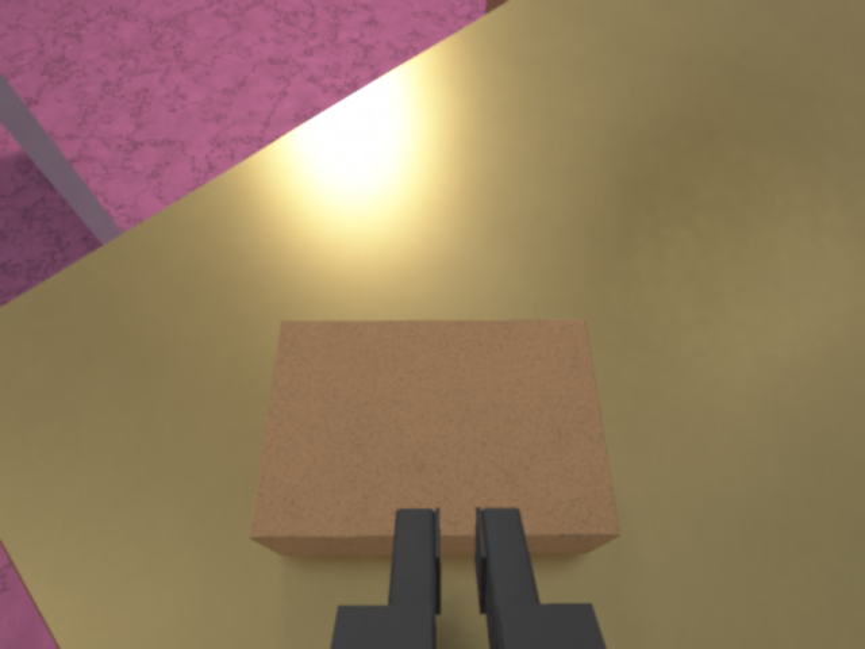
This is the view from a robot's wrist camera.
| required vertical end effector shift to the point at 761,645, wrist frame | 15.6 centimeters down. |
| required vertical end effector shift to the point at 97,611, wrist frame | 14.5 centimeters down. |
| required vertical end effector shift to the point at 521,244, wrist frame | 1.9 centimeters up. |
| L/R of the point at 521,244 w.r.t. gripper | Right. |
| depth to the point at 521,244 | 43.9 centimeters. |
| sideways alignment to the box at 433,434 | 0.7 centimeters to the left. |
